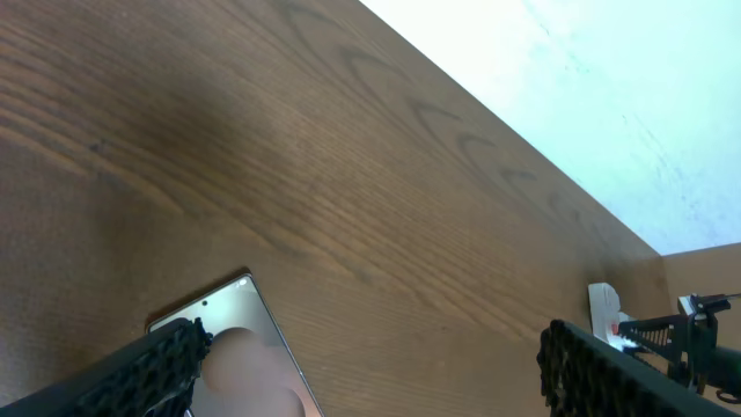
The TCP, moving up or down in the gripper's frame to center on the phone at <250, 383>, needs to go 16 centimeters down.
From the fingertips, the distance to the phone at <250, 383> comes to 21 centimeters.
